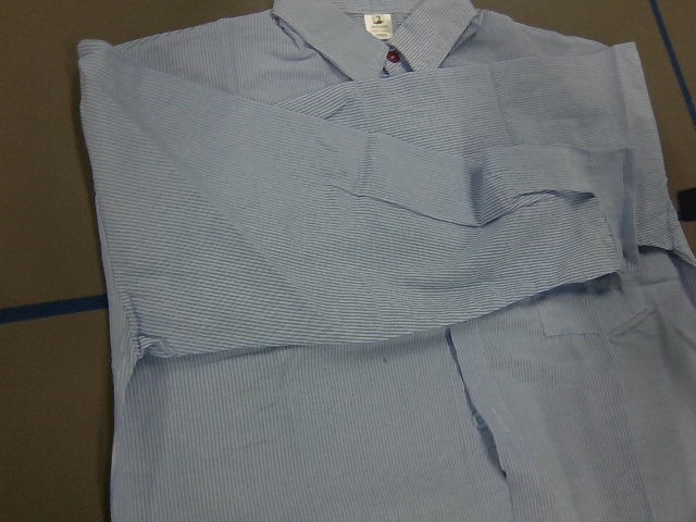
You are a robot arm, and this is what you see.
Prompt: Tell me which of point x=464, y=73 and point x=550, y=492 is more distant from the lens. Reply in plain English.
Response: Comparing point x=550, y=492 and point x=464, y=73, the more distant object is point x=464, y=73.

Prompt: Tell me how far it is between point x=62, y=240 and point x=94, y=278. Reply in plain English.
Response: The segment joining point x=62, y=240 and point x=94, y=278 has a length of 3.4 centimetres.

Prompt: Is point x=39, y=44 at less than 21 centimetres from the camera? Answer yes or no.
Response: No

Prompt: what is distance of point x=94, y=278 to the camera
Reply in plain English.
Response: The distance between the lens and point x=94, y=278 is 34.8 centimetres.

